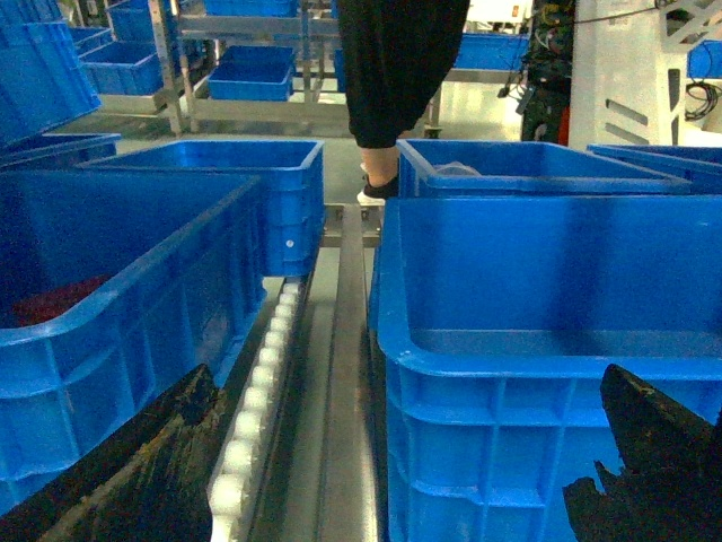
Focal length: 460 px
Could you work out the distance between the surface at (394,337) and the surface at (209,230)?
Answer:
The estimated distance from the surface at (209,230) to the surface at (394,337) is 249 millimetres.
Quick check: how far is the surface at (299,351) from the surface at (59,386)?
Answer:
Taking depth into account, the surface at (299,351) and the surface at (59,386) are 445 millimetres apart.
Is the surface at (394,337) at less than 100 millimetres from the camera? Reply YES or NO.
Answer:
NO
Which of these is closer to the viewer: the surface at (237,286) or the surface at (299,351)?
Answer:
Comparing how far the surface at (237,286) and the surface at (299,351) are from the camera, the nearer is the surface at (237,286).
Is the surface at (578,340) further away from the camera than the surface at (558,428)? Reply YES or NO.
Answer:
YES
